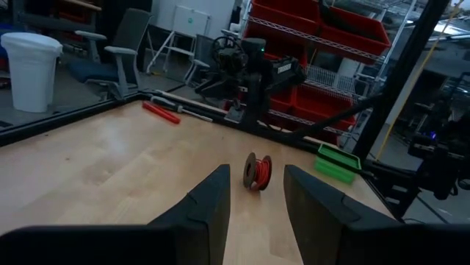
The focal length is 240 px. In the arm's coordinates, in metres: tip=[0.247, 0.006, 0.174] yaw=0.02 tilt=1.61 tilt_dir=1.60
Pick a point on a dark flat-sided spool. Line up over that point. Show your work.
Dark flat-sided spool: pixel (250, 165)
Where the gripper would land: below the image
Error right in the image ≈ 0.058 m
Error up in the image ≈ 0.321 m
Image right, in the arm's axes = (cos(yaw), sin(yaw)) = (cos(0.02), sin(0.02)) = (1.000, 0.020)
Image up, in the arm's axes = (-sin(yaw), cos(yaw)) = (-0.020, 1.000)
Move = error right × image right + error up × image up = 0.058 × (1.000, 0.020) + 0.321 × (-0.020, 1.000) = (0.052, 0.322) m
Target = tip + move = (0.247, 0.006) + (0.052, 0.322) = (0.299, 0.328) m
Distance to move = √(0.052² + 0.322²) = 0.326 m
Lined up to begin with (within 0.02 m)? 0.326 ≥ 0.02, so no
